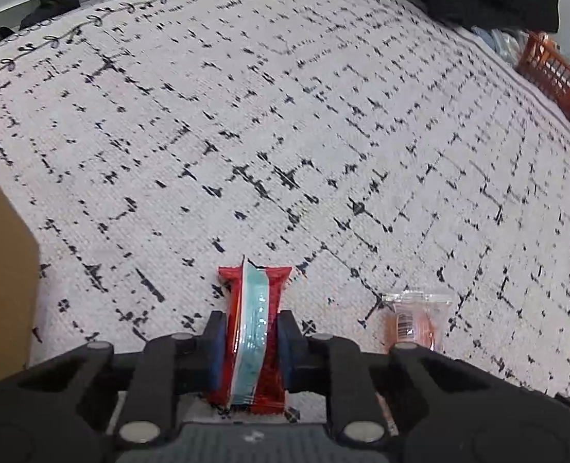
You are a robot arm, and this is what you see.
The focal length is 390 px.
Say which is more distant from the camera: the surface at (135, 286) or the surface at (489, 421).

Of the surface at (135, 286) and the surface at (489, 421), the one sitting further away is the surface at (135, 286).

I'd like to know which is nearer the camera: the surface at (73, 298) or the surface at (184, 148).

Of the two, the surface at (73, 298) and the surface at (184, 148), the one nearest the camera is the surface at (73, 298).

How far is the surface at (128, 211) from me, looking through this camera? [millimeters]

The camera is separated from the surface at (128, 211) by 186 millimetres.

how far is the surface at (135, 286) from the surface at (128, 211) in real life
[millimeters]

Straight-line distance, the surface at (128, 211) to the surface at (135, 286): 42 millimetres.

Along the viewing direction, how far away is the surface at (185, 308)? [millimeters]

From the viewpoint of this photo, the surface at (185, 308) is 169 millimetres away.

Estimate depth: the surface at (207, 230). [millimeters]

The image puts the surface at (207, 230) at a depth of 194 millimetres.

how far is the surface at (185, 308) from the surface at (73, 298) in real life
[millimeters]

The direct distance between the surface at (73, 298) and the surface at (185, 308) works out to 53 millimetres.

